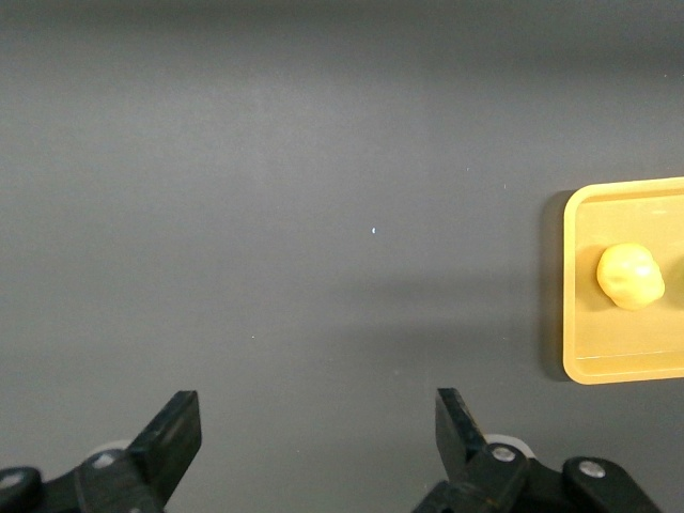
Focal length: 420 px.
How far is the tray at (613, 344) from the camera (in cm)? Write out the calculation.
Physical size ≈ 26.2 cm
Edge pixels: (623, 183), (623, 381)
Apparent size = 381 - 183 = 198 px
Depth = focal length * physical size / apparent size = 420 * 26.2 / 198 = 55.6 cm
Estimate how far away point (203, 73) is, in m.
0.513
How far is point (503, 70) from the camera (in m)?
0.511
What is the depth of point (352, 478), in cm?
60.5
